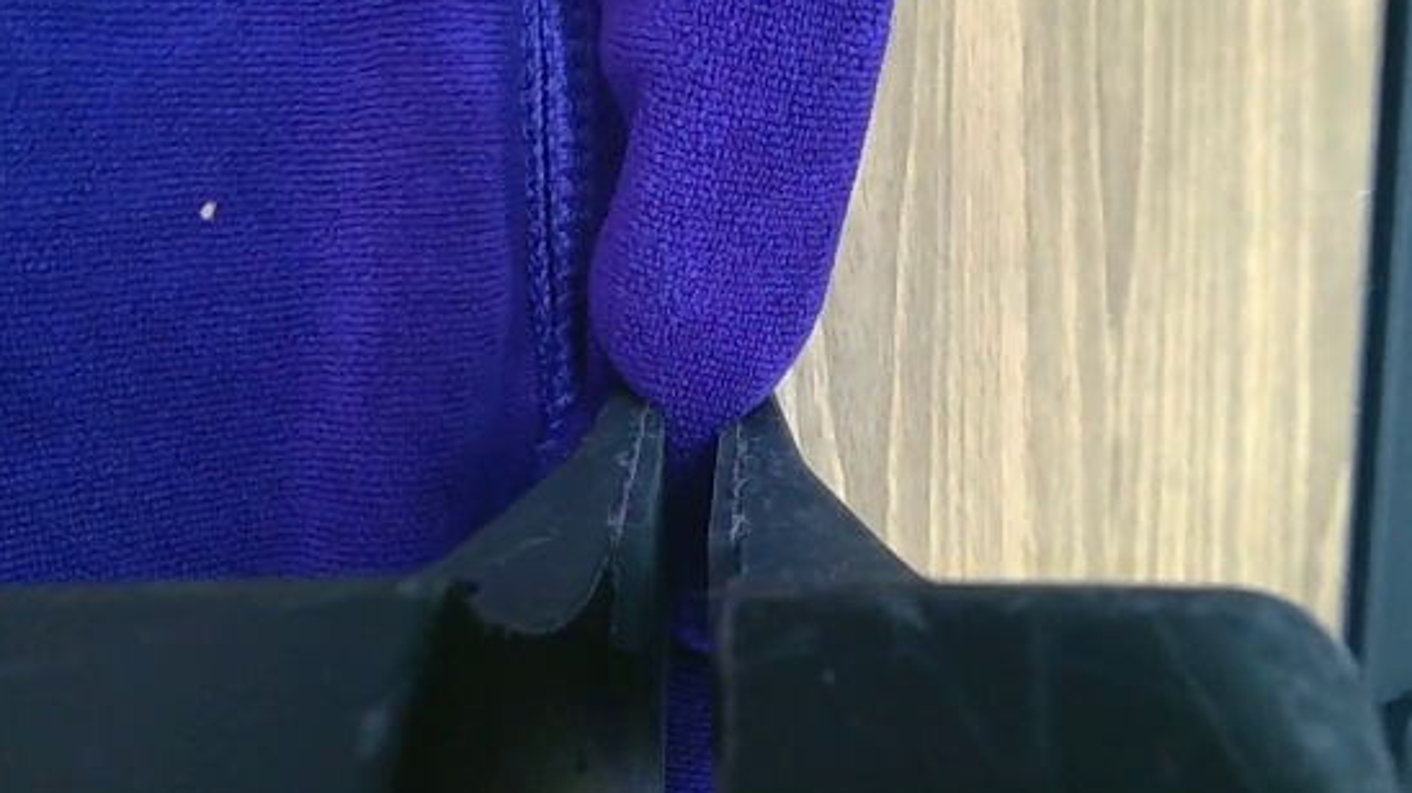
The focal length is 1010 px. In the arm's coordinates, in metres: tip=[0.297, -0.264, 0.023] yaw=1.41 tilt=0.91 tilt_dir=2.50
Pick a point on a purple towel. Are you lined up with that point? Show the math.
Purple towel: pixel (220, 168)
Spot straight below the gripper: (665, 383)
Error right in the picture: about -0.061 m
Error up in the picture: about 0.034 m
Picture right, in the arm's axes = (cos(yaw), sin(yaw)) = (cos(1.41), sin(1.41)) = (0.160, 0.987)
Picture up, in the arm's axes = (-sin(yaw), cos(yaw)) = (-0.987, 0.160)
Move = error right * picture right + error up * picture up = -0.061 * (0.160, 0.987) + 0.034 * (-0.987, 0.160) = (-0.043, -0.055) m
New position = tip + move = (0.297, -0.264) + (-0.043, -0.055) = (0.254, -0.319) m
Distance to move = sqrt((-0.043)^2 + (-0.055)^2) = 0.070 m
Lined up (within 0.02 m)? 0.070 >= 0.02, so no
